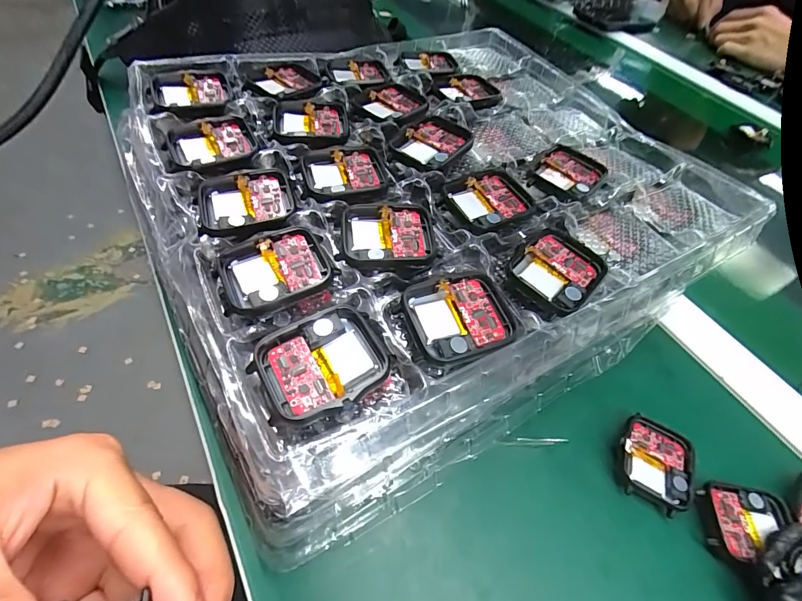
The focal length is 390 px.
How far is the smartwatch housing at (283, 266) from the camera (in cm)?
16.7
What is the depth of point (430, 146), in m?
0.22
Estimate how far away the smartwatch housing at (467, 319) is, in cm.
16.0
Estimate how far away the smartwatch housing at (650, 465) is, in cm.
21.3
